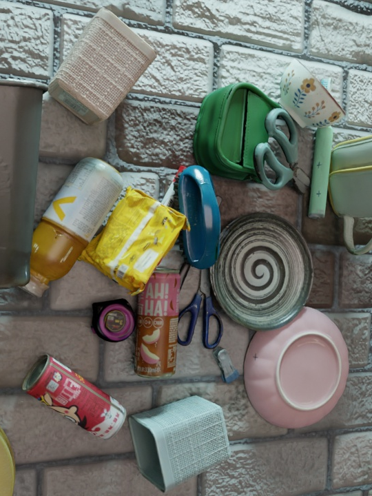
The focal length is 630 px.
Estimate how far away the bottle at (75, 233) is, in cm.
80.5
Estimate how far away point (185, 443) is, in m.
0.83
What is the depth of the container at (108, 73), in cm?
80.9
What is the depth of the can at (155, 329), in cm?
86.7
